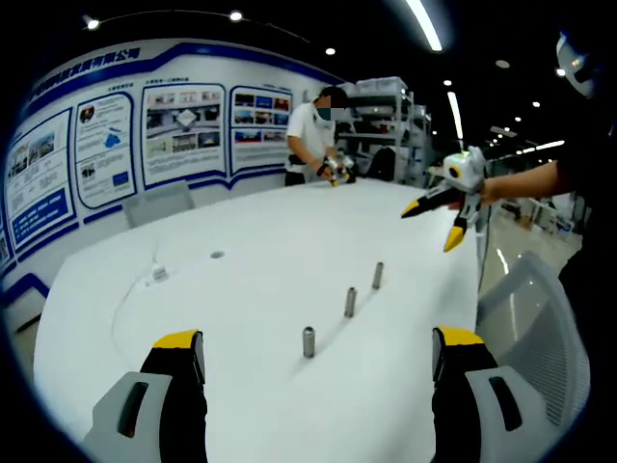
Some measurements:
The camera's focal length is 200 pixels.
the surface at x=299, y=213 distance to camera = 32.5 in.
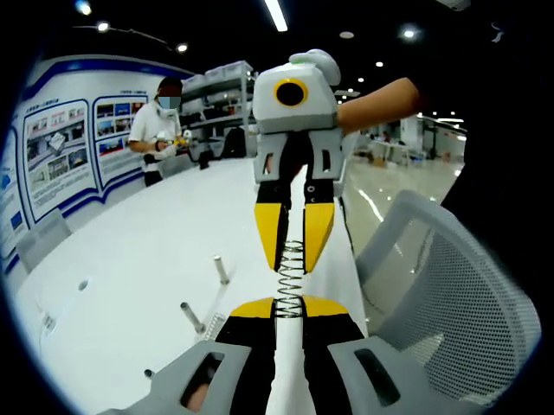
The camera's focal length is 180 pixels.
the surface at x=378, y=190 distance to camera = 108.6 in.
